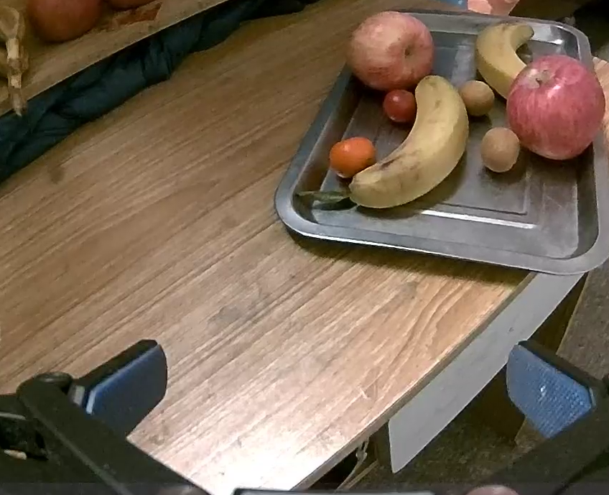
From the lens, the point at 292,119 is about 397mm away.
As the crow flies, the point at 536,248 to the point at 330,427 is 152mm.
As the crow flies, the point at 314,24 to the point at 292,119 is 170mm.
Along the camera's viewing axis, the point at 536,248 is 282mm out.
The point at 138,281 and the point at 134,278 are 4mm apart.
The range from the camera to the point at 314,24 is 506mm.
